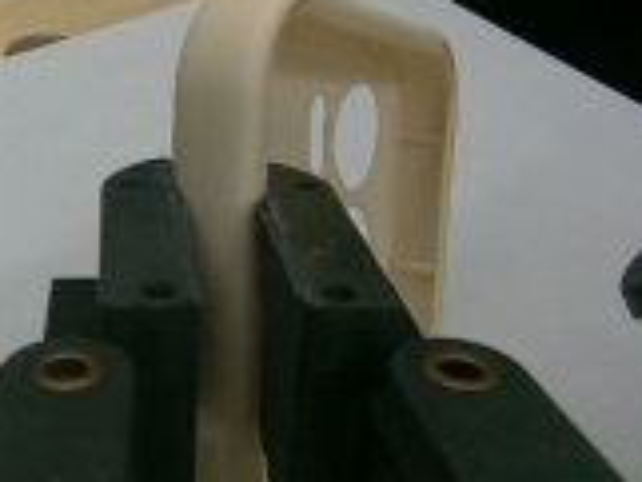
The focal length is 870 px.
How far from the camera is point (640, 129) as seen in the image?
50.1cm

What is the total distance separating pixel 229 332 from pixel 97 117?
1.026ft

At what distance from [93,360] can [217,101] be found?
0.04 metres

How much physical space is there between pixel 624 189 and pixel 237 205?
38.8 cm

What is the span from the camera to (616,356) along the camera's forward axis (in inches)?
14.54

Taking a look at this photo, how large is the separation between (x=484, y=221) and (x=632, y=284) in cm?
17.9

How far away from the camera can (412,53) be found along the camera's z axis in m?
0.19

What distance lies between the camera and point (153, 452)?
0.265 ft

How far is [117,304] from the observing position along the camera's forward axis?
0.248 feet

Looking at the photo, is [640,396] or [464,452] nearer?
[464,452]

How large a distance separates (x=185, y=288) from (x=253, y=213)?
0.02 m

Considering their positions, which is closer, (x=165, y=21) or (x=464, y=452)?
(x=464, y=452)

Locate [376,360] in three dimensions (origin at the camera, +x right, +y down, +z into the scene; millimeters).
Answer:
(4, 10, 80)

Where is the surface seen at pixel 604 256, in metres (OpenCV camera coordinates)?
(0.120, 0.006, 0.413)

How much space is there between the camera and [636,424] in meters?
0.35

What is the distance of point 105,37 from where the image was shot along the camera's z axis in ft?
1.44

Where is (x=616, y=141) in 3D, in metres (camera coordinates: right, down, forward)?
(0.149, -0.053, 0.486)

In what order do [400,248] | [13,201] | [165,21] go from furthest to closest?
[165,21], [13,201], [400,248]

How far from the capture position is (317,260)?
86 millimetres

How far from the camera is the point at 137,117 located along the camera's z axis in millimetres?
397

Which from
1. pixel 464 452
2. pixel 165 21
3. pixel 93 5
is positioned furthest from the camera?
pixel 93 5

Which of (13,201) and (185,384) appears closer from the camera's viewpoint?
(185,384)

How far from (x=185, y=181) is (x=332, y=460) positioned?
0.04 m
